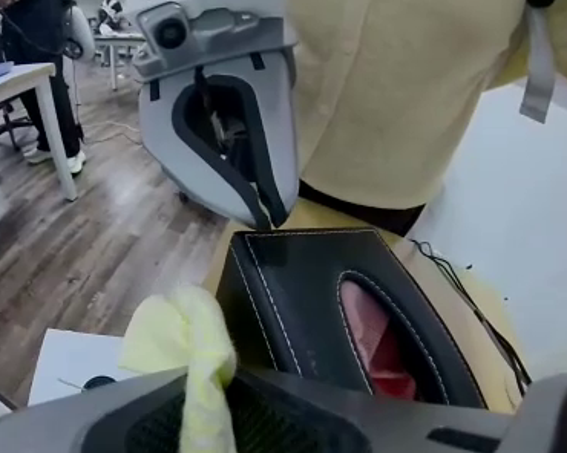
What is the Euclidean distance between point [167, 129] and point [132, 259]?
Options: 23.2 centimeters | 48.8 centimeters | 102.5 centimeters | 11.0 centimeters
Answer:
102.5 centimeters
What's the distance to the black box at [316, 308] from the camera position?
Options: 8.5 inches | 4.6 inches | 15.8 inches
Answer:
4.6 inches
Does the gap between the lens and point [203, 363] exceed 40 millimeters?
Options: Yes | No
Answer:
Yes
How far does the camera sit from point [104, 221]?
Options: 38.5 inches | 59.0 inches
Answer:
38.5 inches
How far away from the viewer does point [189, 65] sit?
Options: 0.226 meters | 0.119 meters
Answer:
0.119 meters
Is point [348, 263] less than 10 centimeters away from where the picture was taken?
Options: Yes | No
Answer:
No
